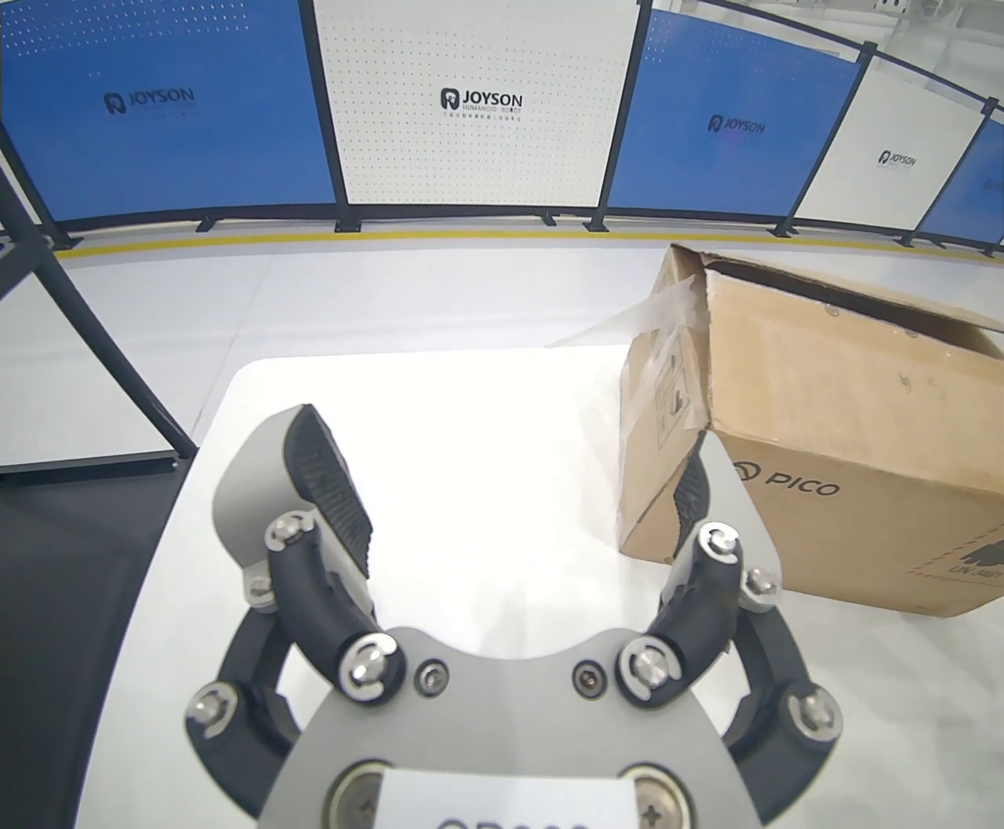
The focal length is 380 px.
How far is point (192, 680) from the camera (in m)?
0.229
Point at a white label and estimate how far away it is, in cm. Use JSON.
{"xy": [412, 798], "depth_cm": 4.8}
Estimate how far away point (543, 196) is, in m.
2.162
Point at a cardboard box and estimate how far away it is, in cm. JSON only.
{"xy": [856, 407], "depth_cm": 20.1}
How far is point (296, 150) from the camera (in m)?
1.775
